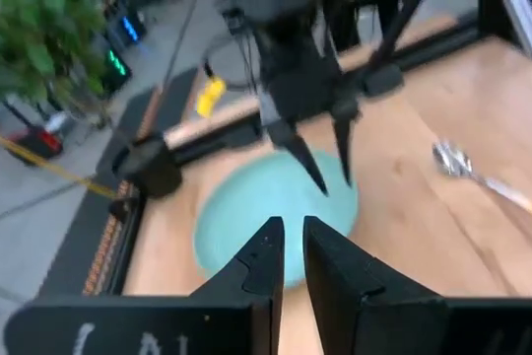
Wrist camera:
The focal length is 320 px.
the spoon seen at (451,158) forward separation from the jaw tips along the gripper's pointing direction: 30 centimeters
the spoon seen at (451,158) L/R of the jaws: right
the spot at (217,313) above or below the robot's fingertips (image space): below
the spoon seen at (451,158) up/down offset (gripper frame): 6 centimeters down
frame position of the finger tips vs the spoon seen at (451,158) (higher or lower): lower
